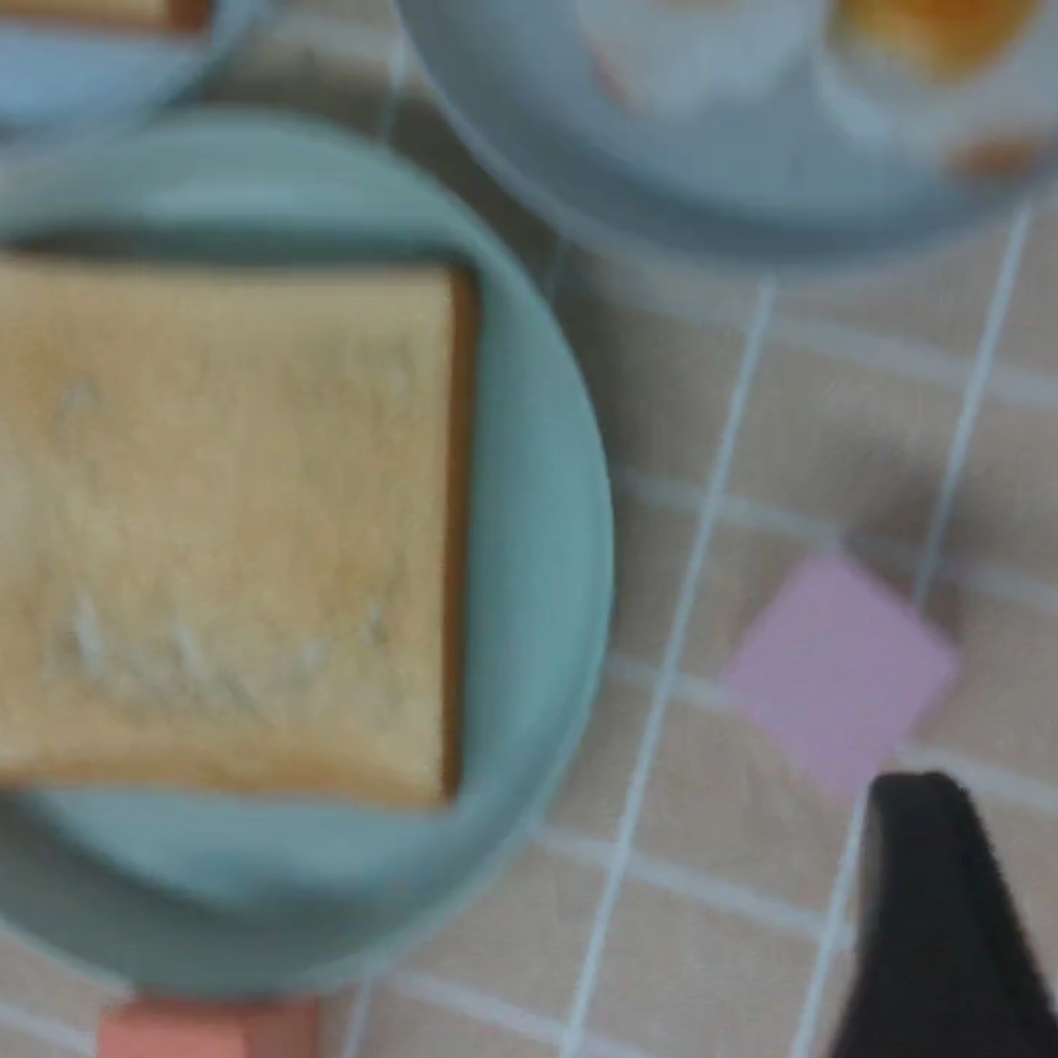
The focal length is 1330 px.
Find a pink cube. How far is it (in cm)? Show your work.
Location: (841, 670)
Edges: (777, 743), (898, 597)
Size in the image = √((898 − 777)² + (743 − 597)²) = 190 px
Actual size ≈ 3.6 cm
Depth = focal length × actual size ÷ size in the image = 1330 × 3.6 ÷ 190 = 25.2 cm
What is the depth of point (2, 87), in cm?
32.7
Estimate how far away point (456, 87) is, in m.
0.291
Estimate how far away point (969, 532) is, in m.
0.283
